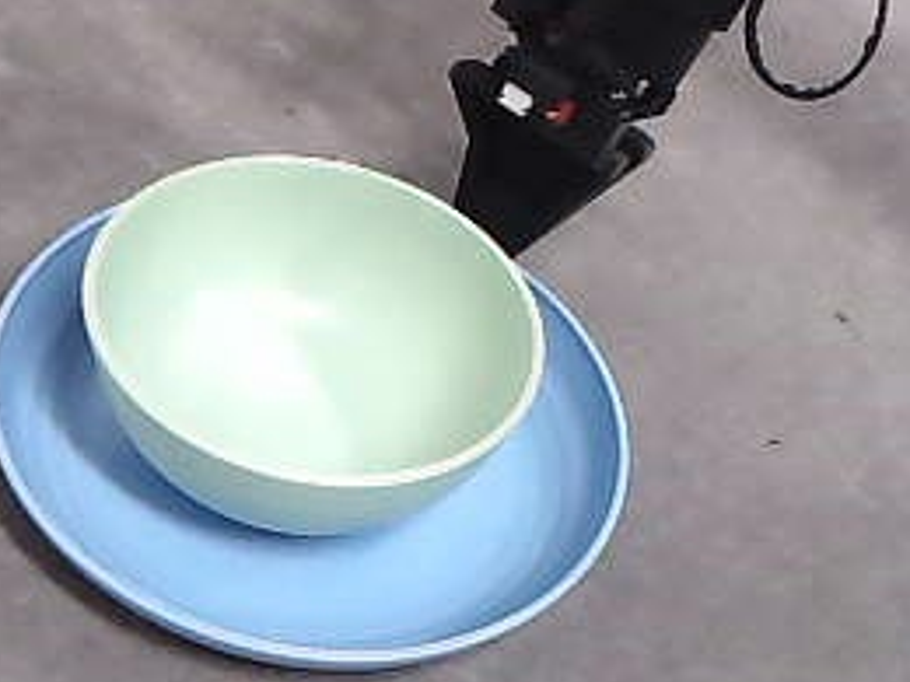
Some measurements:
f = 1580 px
Does the green bowl surpass 4 inches in width?
Yes.
